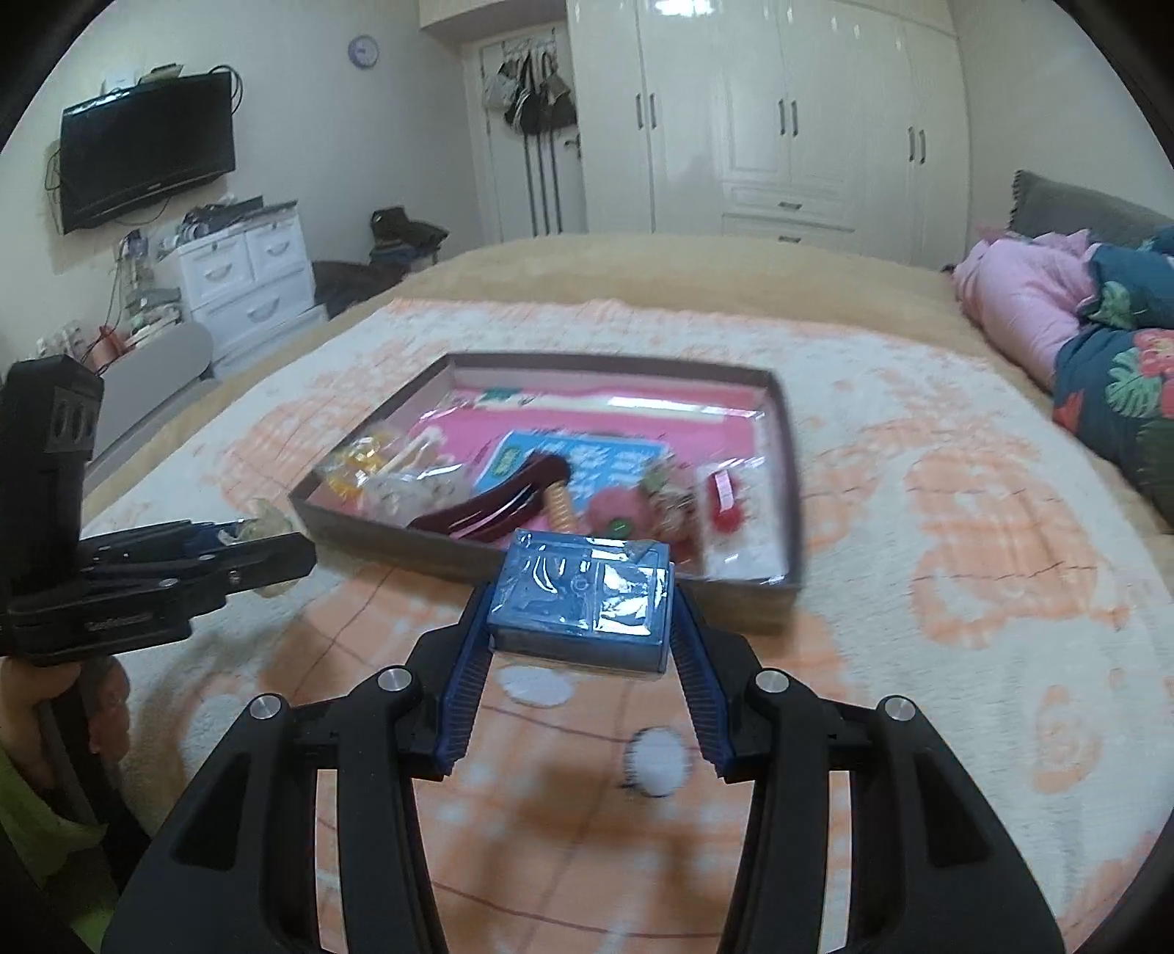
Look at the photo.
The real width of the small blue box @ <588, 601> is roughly 0.041 m.
